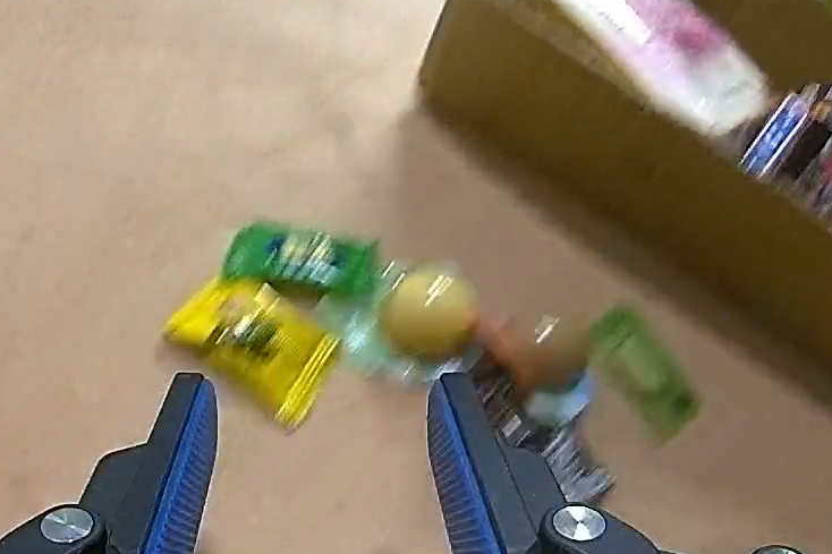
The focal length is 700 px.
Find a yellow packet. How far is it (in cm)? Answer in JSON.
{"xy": [252, 350], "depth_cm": 18.9}
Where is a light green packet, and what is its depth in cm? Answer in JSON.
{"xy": [645, 373], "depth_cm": 20.6}
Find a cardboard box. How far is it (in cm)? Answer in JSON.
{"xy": [665, 186], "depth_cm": 21.1}
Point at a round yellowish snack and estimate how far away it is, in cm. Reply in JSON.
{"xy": [430, 310], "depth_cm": 19.4}
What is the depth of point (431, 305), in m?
0.195
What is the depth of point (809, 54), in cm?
29.1
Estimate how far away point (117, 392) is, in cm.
18.1
